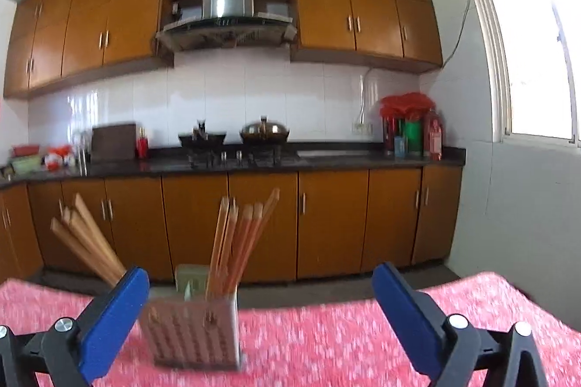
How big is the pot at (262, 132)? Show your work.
Physical span ≈ 28.9 cm
Edge pixels: (241, 130), (288, 130)
Span in pixels = 288 − 241 = 47 px
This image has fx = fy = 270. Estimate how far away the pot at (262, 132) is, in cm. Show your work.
Distance from the camera = focal length × physical span / span in pixels = 270 × 28.9 / 47 = 166.0 cm
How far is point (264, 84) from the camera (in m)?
1.906
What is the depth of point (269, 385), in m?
0.290
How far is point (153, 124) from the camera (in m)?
1.936
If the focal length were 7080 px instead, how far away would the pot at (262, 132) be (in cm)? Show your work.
Distance from the camera = focal length × physical span / span in pixels = 7080 × 28.9 / 47 = 4353.4 cm
